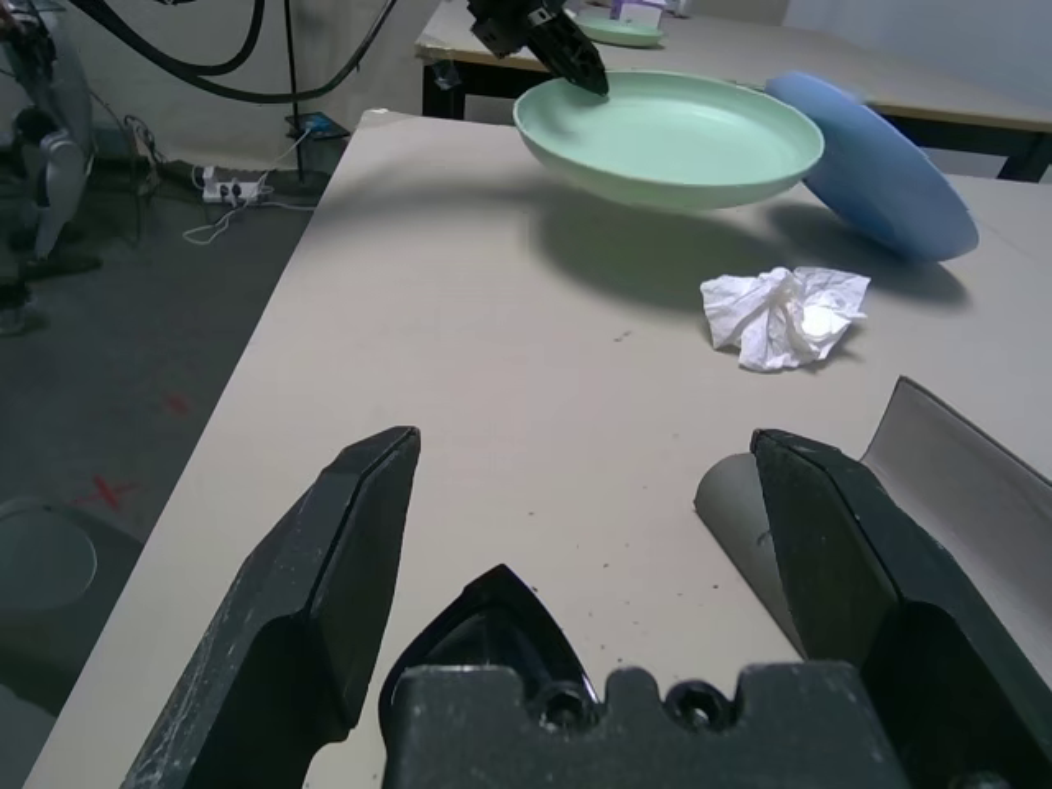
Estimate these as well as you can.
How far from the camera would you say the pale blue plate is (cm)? The camera is 41cm from the pale blue plate.
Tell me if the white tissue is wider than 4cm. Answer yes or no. Yes
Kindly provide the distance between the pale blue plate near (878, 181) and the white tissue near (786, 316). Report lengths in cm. I get 14cm.
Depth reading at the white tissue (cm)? I'd say 34cm.
